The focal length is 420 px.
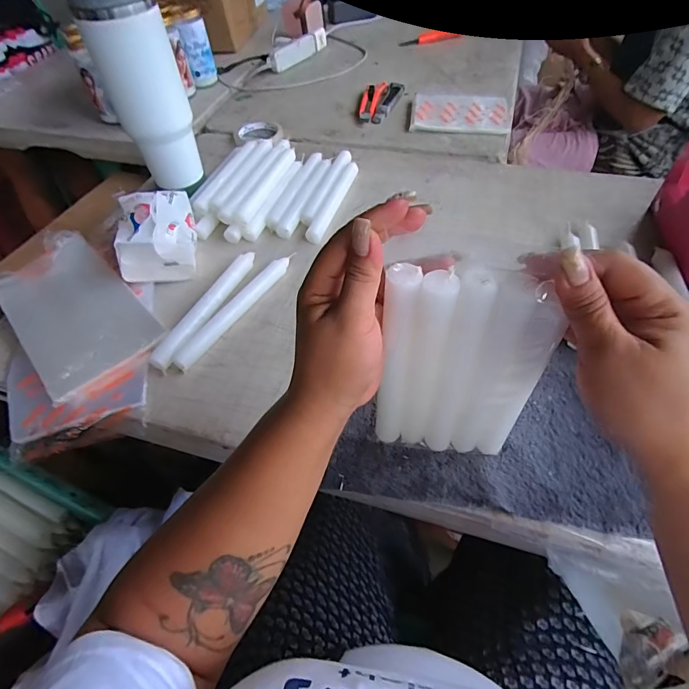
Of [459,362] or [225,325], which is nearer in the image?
[459,362]

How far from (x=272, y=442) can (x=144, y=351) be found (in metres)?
0.281

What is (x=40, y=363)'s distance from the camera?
46.1 centimetres

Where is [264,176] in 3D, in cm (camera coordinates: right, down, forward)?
(-12.6, -26.6, 66.8)

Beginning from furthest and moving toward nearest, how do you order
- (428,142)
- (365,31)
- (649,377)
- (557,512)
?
(365,31)
(428,142)
(557,512)
(649,377)

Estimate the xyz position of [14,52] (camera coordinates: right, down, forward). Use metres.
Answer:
(-0.835, -0.739, 1.073)

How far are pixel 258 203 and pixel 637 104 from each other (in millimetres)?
918

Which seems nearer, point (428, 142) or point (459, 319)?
point (459, 319)

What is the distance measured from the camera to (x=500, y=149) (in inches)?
29.24

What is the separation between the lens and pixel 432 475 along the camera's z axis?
38.1 centimetres

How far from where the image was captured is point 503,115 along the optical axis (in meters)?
0.792

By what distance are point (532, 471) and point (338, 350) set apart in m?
0.251

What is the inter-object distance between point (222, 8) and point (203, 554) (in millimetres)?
1229

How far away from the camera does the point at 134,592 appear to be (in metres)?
0.263

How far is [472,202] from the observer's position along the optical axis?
0.653 m

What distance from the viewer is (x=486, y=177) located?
688mm

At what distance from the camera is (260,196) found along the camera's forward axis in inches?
25.12

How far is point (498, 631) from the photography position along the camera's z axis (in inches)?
16.91

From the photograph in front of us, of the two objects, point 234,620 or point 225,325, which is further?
point 225,325

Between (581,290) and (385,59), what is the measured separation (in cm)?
101.9

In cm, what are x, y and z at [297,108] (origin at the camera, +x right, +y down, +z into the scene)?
(-9.7, -48.1, 86.5)

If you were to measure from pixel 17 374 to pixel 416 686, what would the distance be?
503mm

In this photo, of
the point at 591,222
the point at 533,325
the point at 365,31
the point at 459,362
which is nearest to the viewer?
the point at 533,325
